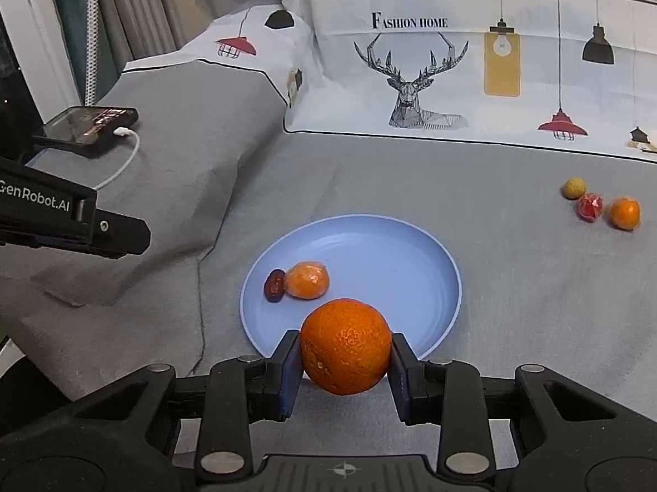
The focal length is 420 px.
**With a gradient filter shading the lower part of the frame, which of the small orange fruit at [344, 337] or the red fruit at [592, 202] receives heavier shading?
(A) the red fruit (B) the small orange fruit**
(B)

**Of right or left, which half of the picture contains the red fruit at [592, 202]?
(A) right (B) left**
(A)

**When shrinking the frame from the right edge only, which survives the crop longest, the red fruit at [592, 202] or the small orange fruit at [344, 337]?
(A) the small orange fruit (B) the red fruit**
(A)

